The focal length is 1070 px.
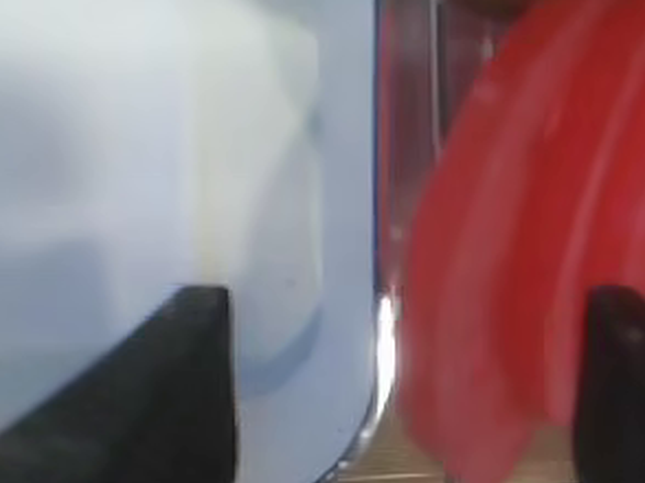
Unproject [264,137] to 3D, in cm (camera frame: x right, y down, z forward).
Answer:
(-1.1, -1.9, 20.0)

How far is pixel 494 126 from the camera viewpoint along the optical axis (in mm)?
140

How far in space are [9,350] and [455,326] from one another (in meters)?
0.10

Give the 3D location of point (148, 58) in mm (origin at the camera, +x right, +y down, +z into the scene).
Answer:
(-31, -33, 194)

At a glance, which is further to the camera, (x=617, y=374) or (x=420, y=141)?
(x=420, y=141)

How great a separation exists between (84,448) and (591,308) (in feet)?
0.18

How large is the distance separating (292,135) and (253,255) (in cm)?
2.5

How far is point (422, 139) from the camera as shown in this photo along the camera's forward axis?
0.20 m

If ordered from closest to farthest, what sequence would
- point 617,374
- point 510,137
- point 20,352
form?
point 617,374
point 510,137
point 20,352

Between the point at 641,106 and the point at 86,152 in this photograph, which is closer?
the point at 641,106

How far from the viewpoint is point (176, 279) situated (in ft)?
0.69

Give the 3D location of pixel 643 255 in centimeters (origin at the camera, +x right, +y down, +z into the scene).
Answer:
(4.8, 0.2, 15.8)

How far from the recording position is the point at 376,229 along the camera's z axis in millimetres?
202

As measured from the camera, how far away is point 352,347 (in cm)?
20.7

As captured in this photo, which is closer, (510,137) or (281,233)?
(510,137)

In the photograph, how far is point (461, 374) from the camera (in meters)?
0.15

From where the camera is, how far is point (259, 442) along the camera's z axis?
0.21m

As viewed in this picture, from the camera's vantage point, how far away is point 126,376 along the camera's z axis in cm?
9.7

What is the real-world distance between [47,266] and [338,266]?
2.13 inches

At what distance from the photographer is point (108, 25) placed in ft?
0.63

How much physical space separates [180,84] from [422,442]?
0.265ft

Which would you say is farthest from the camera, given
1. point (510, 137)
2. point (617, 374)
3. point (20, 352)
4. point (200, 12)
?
point (20, 352)

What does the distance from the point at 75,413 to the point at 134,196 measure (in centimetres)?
11.5
